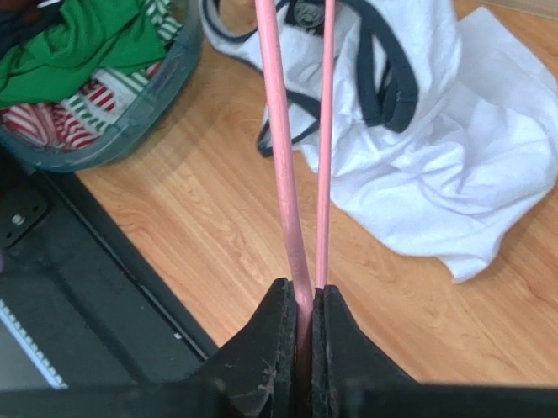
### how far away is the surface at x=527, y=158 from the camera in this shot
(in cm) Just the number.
47.3

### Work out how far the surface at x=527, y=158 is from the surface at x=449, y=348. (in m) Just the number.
0.185

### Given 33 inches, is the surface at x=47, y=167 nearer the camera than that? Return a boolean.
true

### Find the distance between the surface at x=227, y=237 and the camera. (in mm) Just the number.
556

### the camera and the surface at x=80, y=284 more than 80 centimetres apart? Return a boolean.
false

